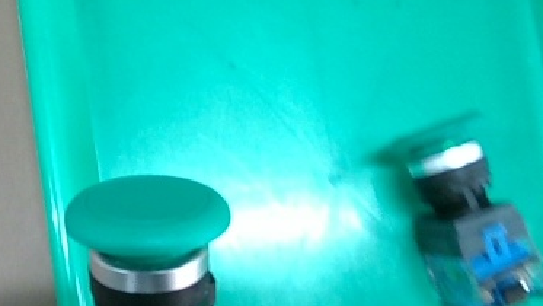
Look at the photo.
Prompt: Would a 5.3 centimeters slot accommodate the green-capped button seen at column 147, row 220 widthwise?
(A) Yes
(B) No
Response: A

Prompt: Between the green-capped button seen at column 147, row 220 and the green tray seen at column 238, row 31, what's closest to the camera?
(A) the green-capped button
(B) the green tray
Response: A

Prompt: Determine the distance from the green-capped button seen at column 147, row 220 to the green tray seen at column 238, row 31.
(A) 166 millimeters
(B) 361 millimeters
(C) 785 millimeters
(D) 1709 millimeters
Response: A

